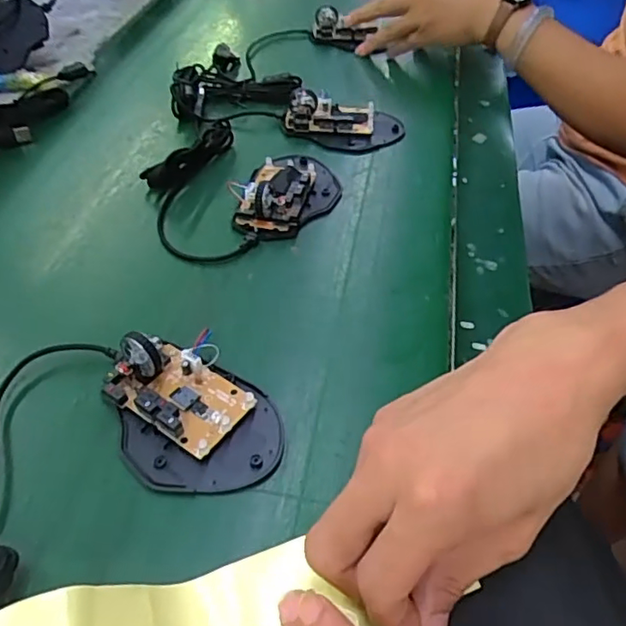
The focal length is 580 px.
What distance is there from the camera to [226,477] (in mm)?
285

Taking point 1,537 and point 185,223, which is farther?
point 185,223

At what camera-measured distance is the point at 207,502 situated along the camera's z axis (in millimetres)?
277

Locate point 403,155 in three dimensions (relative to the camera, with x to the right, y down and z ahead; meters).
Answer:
(0.078, -0.136, 0.497)

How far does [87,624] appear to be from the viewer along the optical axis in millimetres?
207

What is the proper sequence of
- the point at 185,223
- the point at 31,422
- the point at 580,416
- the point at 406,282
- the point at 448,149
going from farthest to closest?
the point at 448,149 > the point at 185,223 > the point at 406,282 > the point at 31,422 > the point at 580,416

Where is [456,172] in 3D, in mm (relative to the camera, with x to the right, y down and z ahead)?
(121, -118, 486)

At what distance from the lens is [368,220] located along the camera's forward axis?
17.09 inches

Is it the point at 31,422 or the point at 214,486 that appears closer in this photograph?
the point at 214,486

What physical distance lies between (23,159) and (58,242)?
0.447 ft

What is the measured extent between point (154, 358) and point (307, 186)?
0.642ft

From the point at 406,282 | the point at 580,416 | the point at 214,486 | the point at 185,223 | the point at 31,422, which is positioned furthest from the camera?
the point at 185,223

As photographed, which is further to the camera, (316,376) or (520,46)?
(520,46)

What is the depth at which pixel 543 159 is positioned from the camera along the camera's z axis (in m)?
0.87

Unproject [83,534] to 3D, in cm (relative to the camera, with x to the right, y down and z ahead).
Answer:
(-10.6, 10.3, 26.7)

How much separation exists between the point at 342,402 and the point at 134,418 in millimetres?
112

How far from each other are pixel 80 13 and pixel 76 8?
0.041 feet

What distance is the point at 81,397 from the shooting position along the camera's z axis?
32.0cm

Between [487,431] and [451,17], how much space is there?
48.9 cm

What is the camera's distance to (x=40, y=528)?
0.880 ft

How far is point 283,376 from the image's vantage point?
330 millimetres

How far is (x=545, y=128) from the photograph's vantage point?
0.88 meters

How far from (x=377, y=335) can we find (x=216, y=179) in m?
0.20
